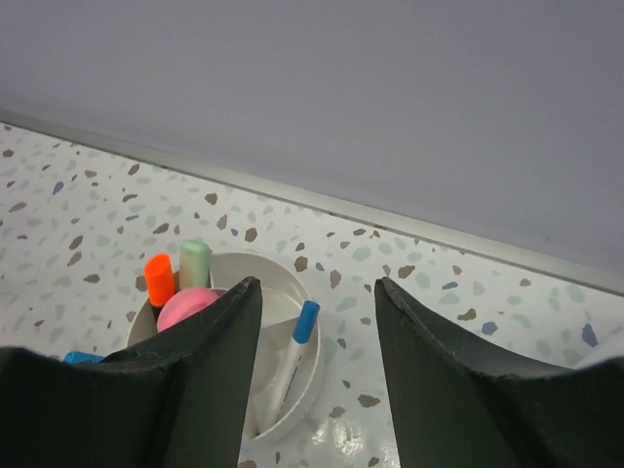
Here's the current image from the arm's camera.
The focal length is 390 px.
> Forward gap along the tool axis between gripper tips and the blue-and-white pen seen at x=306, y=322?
1.8 in.
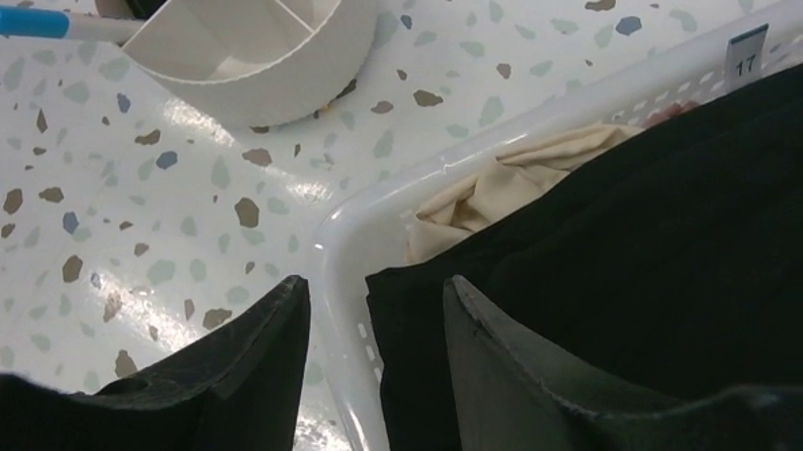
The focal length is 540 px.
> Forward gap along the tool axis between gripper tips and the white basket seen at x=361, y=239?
2.5 in.
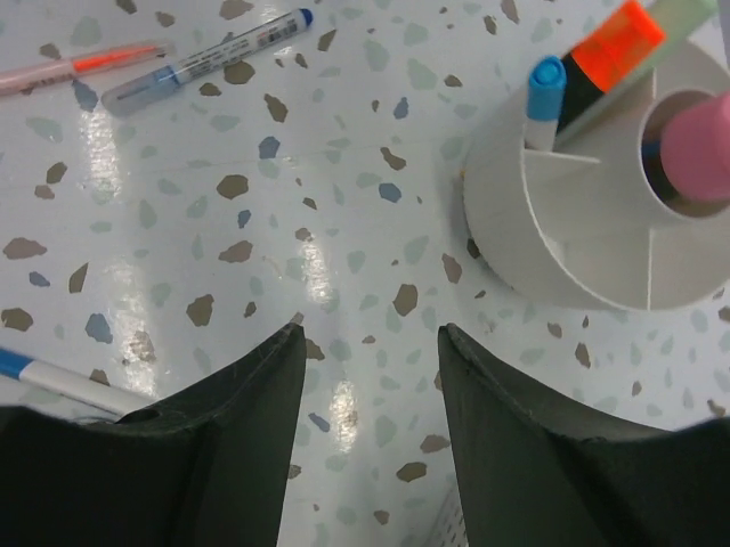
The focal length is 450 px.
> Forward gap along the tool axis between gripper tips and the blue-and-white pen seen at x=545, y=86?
2.7 in.
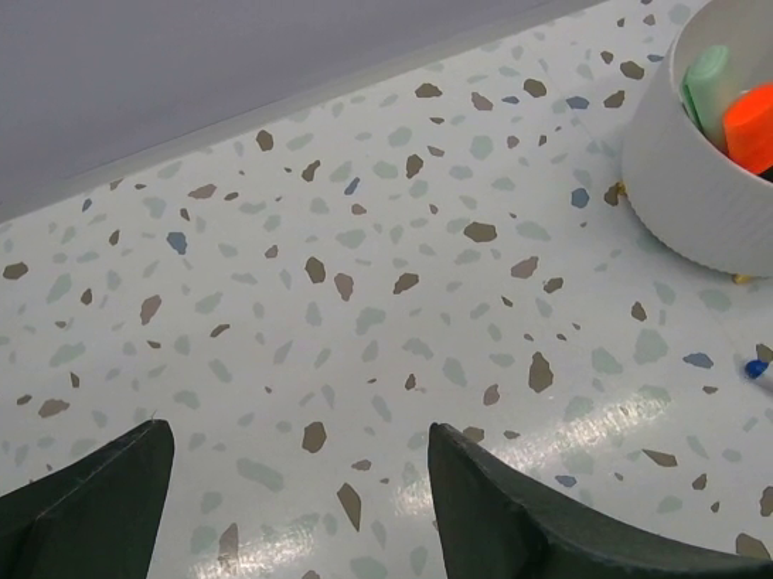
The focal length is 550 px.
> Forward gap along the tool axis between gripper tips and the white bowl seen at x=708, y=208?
6.4 in.
